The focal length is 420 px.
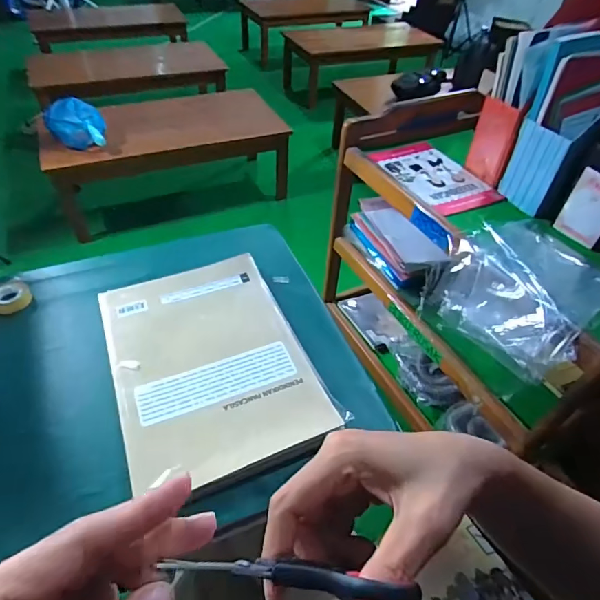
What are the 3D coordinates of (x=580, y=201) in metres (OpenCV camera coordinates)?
(0.517, -0.182, 0.781)

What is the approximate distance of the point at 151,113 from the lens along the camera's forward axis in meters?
1.69

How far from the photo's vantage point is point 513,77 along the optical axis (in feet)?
2.71

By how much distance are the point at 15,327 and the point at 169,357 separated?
0.659ft

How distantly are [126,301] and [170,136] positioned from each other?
133.0 cm

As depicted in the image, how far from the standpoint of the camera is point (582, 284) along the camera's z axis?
0.74 meters

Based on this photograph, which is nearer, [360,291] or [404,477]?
[404,477]

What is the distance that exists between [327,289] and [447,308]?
1.966 feet

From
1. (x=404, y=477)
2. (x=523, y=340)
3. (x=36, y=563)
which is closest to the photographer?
(x=36, y=563)

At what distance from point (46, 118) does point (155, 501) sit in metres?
1.78

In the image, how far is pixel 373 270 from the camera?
1.12 metres

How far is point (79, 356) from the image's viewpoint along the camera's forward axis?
50.9 centimetres

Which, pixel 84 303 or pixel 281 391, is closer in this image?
pixel 281 391

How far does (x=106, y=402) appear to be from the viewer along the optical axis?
1.545 feet

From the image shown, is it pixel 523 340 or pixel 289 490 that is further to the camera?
pixel 523 340

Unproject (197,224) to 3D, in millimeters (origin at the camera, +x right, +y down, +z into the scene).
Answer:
(-405, -297, 1667)

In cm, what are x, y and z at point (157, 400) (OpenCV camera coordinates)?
(-15.4, 10.8, 45.7)

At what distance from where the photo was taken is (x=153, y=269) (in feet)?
2.04

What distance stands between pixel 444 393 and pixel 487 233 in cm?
49.9

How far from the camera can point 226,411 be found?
1.482 ft

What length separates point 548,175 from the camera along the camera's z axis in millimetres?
819

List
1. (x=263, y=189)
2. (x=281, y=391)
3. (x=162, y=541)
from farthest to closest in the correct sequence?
1. (x=263, y=189)
2. (x=281, y=391)
3. (x=162, y=541)

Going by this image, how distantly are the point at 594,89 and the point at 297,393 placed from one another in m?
0.84
